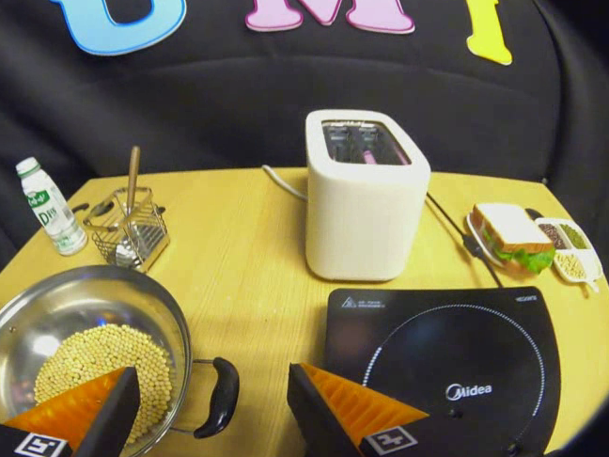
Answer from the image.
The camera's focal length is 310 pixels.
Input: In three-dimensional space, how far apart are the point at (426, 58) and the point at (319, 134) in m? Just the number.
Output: 0.444
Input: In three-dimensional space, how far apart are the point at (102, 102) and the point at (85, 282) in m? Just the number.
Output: 0.533
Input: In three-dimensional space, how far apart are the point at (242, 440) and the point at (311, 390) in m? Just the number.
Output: 0.178
